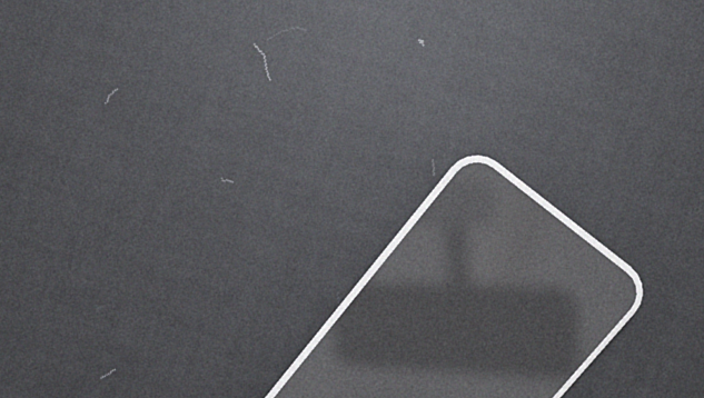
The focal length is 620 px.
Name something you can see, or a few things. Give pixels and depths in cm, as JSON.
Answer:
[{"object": "phone", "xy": [440, 346], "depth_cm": 19.2}]

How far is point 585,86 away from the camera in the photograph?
194 millimetres

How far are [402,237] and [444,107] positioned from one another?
0.145ft

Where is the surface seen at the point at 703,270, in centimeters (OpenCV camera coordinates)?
(10.8, 2.2, 18.9)

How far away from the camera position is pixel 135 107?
21.6 cm

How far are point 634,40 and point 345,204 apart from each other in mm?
103

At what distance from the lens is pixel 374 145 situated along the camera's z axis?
0.669 feet

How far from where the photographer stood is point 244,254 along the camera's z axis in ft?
0.69

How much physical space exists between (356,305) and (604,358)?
8.0 cm

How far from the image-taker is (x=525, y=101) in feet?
0.65

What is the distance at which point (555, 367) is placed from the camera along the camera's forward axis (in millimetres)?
187

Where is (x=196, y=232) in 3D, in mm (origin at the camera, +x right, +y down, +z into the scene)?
(-53, 12, 213)

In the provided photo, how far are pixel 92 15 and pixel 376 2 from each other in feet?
0.32

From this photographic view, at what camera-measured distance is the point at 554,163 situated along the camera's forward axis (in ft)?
0.64

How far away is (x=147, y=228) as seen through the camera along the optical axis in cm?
21.6
